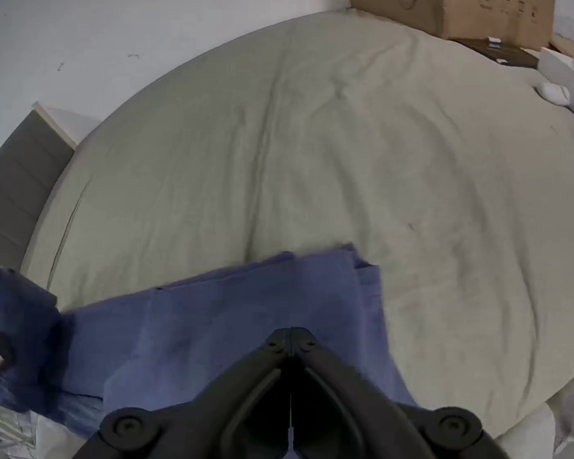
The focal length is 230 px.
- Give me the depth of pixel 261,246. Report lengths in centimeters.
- ~19.4 cm
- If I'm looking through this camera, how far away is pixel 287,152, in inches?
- ~9.6 in
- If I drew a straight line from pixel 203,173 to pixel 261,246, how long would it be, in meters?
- ~0.140 m
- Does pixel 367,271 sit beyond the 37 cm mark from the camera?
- nope
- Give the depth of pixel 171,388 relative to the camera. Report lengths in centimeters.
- ~14.0 cm
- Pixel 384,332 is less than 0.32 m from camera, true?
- yep
